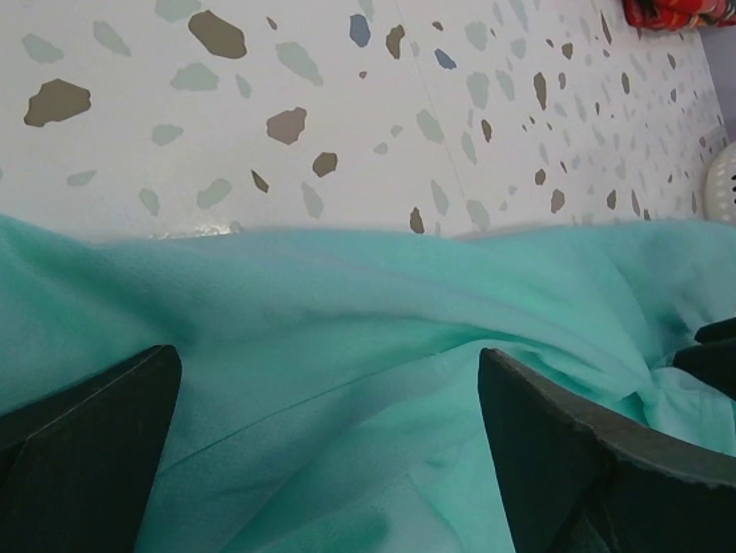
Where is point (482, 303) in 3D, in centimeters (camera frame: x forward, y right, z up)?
(22.5, 4.9, -1.1)

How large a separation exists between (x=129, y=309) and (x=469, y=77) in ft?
0.70

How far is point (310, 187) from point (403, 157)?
2.19 inches

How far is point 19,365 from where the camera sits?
12.0cm

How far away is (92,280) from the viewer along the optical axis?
0.429ft

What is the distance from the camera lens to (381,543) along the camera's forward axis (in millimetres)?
172

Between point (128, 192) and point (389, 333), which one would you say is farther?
point (389, 333)

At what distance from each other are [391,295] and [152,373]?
0.09 m

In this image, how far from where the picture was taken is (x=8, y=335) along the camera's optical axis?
0.12 m

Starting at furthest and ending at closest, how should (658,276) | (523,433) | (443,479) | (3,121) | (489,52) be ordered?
(658,276) > (489,52) > (443,479) > (3,121) > (523,433)

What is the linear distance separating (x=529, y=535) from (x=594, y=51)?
1.245 ft

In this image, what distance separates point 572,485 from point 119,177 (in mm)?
140

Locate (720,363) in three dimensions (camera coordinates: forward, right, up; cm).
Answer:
(33.8, 22.8, -5.6)

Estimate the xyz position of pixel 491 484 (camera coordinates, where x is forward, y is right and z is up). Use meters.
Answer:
(0.225, 0.053, -0.089)

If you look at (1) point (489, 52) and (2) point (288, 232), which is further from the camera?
(1) point (489, 52)

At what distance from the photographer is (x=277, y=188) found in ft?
0.61

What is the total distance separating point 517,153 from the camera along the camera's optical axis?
11.56 inches

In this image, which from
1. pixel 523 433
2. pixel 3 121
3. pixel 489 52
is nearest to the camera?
pixel 523 433

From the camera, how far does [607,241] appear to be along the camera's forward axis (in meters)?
0.33

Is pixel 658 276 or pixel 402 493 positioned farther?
pixel 658 276

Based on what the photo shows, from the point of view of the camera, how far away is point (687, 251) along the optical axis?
0.39 meters

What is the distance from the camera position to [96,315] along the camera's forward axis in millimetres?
133

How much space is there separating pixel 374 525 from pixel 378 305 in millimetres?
74
